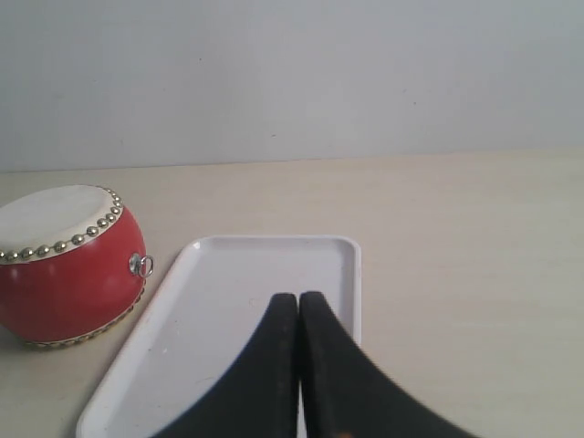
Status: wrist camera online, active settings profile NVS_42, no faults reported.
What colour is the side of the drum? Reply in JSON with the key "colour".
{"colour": "red"}
At what distance from the camera does the surface at (254, 41) appear? Give it in cm. Reply in plain English.
About 59.2 centimeters from the camera.
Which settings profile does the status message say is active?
Profile NVS_42
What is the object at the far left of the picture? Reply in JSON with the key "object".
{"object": "drum"}
So how far away from us is the surface at (448, 374) in this picture? Give it in cm. Reply in plain English.
Estimated at 33.3 centimeters.
What's the range from the camera to the tray at pixel (229, 300)? Give it in cm. Reply in plain English.
42.0 centimeters.
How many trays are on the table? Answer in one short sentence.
There is one tray on the table.
